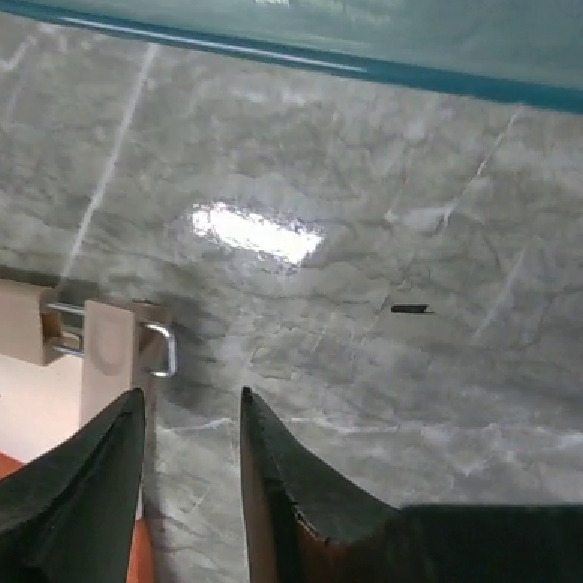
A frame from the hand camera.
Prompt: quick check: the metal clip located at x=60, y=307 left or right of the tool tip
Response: Left.

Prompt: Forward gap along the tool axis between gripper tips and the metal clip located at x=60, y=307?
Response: 56 millimetres.

